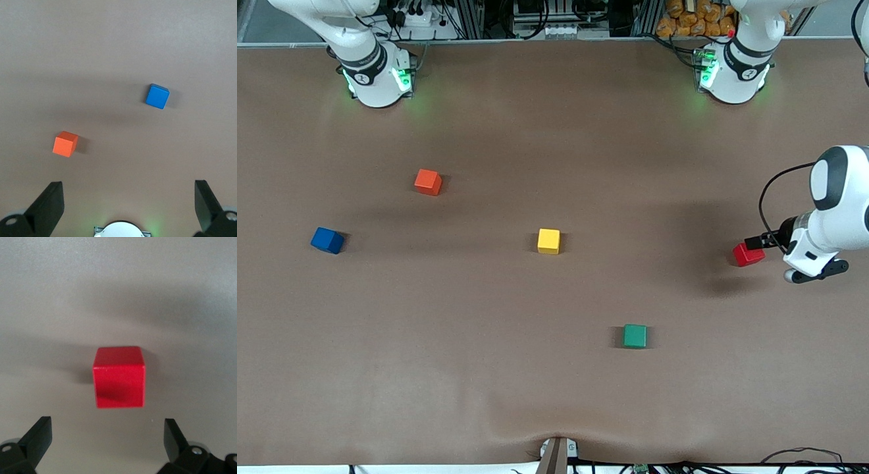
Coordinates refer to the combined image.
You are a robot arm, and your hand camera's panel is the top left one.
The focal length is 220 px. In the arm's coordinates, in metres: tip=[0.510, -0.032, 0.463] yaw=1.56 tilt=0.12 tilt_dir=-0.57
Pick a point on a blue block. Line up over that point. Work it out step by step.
Blue block: pixel (157, 96)
Where the gripper would land: (149, 87)
Error right in the picture ≈ 0.023 m
Error up in the picture ≈ -0.016 m
Picture right, in the arm's axes = (cos(yaw), sin(yaw)) = (cos(1.56), sin(1.56)) = (0.011, 1.000)
Picture up, in the arm's axes = (-sin(yaw), cos(yaw)) = (-1.000, 0.011)
Move = error right * picture right + error up * picture up = 0.023 * (0.011, 1.000) + (-0.016) * (-1.000, 0.011) = (0.016, 0.023) m
Target = tip + move = (0.510, -0.032) + (0.016, 0.023) = (0.526, -0.009) m
Distance to move = sqrt(0.016^2 + 0.023^2) = 0.028 m
Lined up before the move (within 0.02 m)? 0.028 >= 0.02, so no
